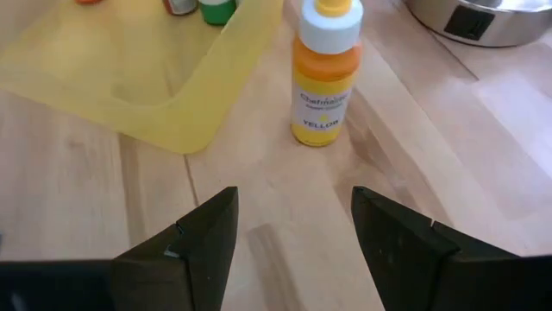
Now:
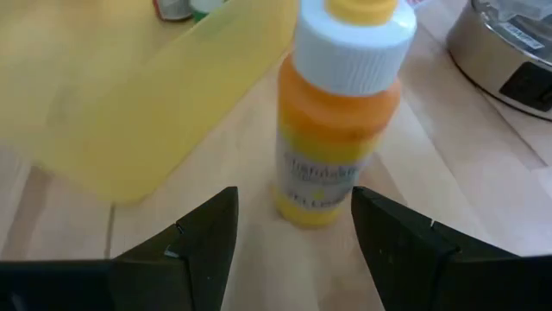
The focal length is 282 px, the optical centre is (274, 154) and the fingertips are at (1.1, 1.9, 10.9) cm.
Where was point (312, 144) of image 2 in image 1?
[317, 84]
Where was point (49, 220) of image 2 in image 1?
[146, 174]
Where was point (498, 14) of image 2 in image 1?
out of view
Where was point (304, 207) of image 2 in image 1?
[315, 130]
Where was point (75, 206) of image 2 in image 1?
[160, 162]
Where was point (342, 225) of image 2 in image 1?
[342, 139]
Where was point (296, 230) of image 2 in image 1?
[311, 149]
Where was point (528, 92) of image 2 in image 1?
[463, 28]
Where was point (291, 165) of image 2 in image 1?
[305, 100]
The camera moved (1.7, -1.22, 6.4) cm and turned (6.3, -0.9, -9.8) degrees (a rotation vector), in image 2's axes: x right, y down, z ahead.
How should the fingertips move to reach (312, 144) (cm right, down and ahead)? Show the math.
Same point in image 1: (317, 84)
Lens distortion: small
With the camera's turn undone = (317, 84) rotated by (-6.3, 0.9, 9.8) degrees = (329, 124)
Parallax in y = 124 - 144 = -20 px
Pixels from centre = 124 - 154 = -30 px
Depth = (focal length * move down - pixels from centre * move ahead) / parallax = (282 * (-1.22) - (-30) * 6.4) / (-20) = (-344.04 - (-192)) / (-20) = -152.04 / (-20) = 7.6 cm
Right of the camera = (x - centre x) * depth / focal length = (312 - 274) * 7.6 / 282 = 1.0 cm
Down from the camera = (y - centre y) * depth / focal length = (144 - 154) * 7.6 / 282 = -0.3 cm
From the fingertips = (right, down, depth) - fingertips = (1.0, -0.3, 7.6) - (1.1, 1.9, 10.9) = (-0.1, -2.2, -3.3) cm
If I closed now, would that point be between the fingertips? no
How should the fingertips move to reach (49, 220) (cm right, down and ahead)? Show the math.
Same point in image 1: (146, 174)
Lens distortion: small
With the camera's turn undone = (146, 174) rotated by (-6.3, 0.9, 9.8) degrees = (146, 183)
Parallax in x = 146 - 49 = 97 px
Pixels from centre = 146 - 274 = -128 px
Depth = (focal length * move right - pixels from centre * move ahead) / parallax = (282 * 1.7 - (-128) * 6.4) / 97 = (479.4 - (-819.2)) / 97 = 1298.6 / 97 = 13.4 cm
Right of the camera = (x - centre x) * depth / focal length = (49 - 274) * 13.4 / 282 = -10.7 cm
Down from the camera = (y - centre y) * depth / focal length = (220 - 154) * 13.4 / 282 = 3.1 cm
From the fingertips = (right, down, depth) - fingertips = (-10.7, 3.1, 13.4) - (1.1, 1.9, 10.9) = (-11.8, 1.2, 2.5) cm
If I closed now, would that point be between the fingertips? no
